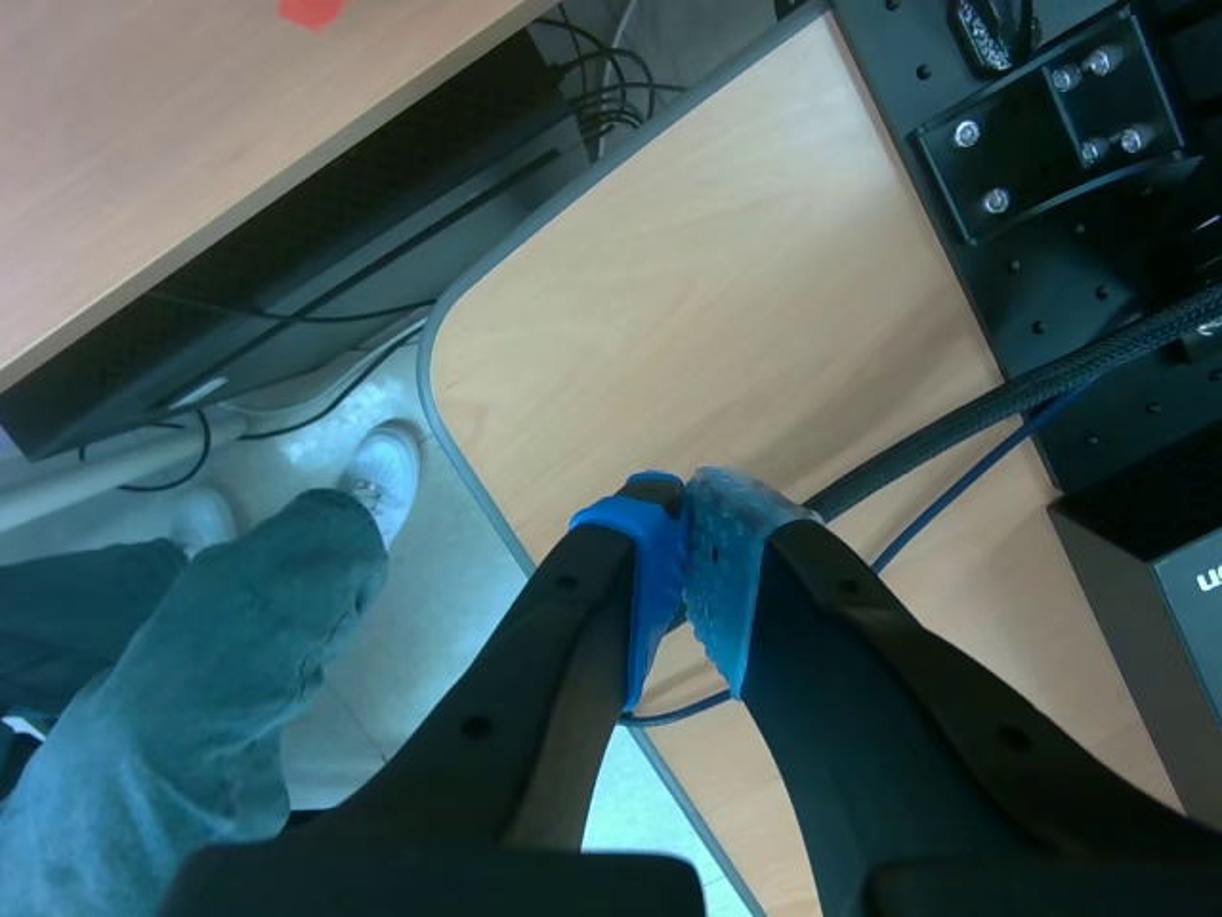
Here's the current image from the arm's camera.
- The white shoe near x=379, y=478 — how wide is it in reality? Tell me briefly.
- 0.101 meters or so.
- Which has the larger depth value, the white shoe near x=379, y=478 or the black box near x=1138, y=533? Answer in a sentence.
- It would be the white shoe.
